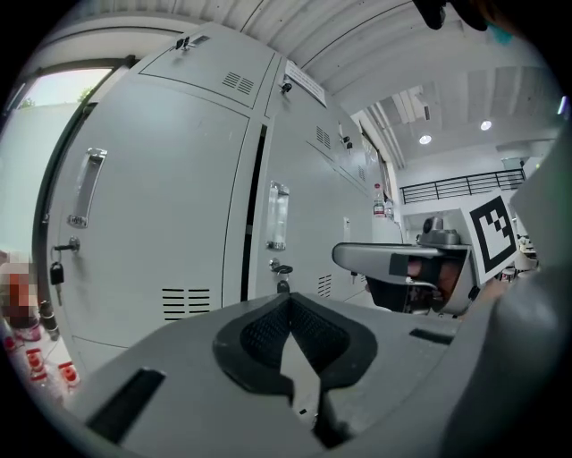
Operator: Is pixel 379,297 nearer the camera than pixel 408,174, or is it the reverse? Tell me briefly.
Robot: Looking at pixel 379,297 and pixel 408,174, what sits nearer the lens is pixel 379,297.
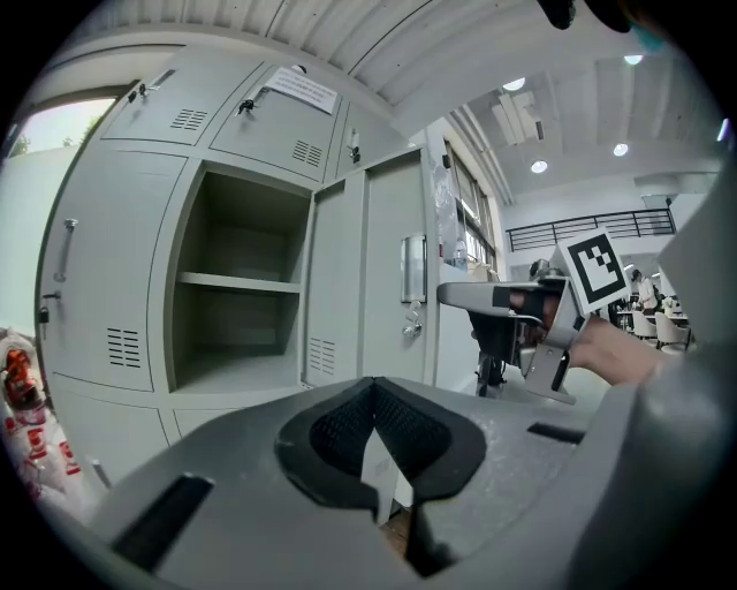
Operator: Is pixel 456,274 nearer the camera than pixel 351,216, or is it the reverse? Tell me briefly.
Robot: Looking at pixel 456,274 and pixel 351,216, what sits nearer the lens is pixel 351,216.
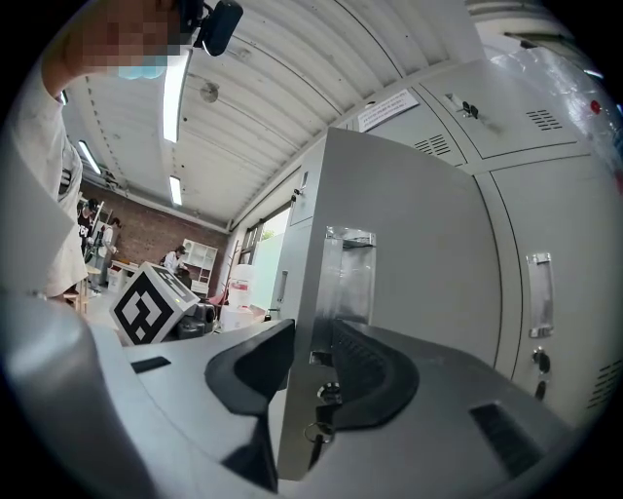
Operator: Is pixel 244,240 nearer the camera than pixel 216,197, or is it the reverse? Tell me briefly.
Robot: Looking at pixel 244,240 and pixel 216,197, what sits nearer the lens is pixel 216,197.
